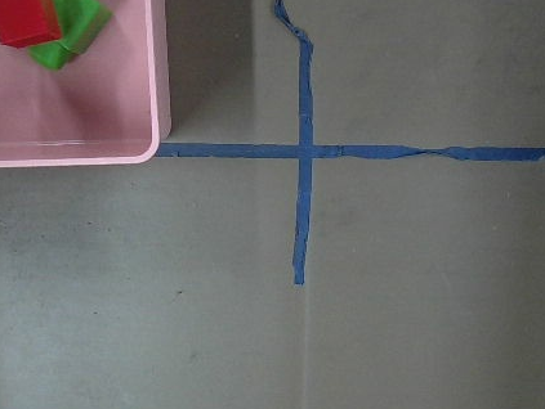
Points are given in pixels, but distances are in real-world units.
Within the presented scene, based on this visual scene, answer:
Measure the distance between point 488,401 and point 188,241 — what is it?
27.0 centimetres

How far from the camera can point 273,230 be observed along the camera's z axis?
45.5cm

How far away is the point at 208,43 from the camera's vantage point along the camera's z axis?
43.6 cm

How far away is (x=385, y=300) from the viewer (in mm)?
463

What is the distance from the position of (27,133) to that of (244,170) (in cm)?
16.2

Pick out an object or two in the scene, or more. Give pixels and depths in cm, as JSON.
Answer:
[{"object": "green block", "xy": [72, 17], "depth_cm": 40.1}]

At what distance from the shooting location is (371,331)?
46.7 cm

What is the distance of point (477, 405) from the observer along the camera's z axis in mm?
476

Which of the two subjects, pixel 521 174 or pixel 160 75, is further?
pixel 521 174

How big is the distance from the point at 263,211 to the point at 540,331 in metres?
0.236

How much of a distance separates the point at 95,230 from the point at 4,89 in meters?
0.122

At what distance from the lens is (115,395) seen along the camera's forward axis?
0.473 metres

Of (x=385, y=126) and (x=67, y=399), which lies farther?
(x=67, y=399)

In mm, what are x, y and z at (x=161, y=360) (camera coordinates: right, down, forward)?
(-87, 124, 469)

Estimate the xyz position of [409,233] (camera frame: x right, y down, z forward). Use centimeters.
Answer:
(10.4, 2.2, 45.6)

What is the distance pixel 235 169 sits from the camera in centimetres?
44.8

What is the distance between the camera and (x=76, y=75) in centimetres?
43.7
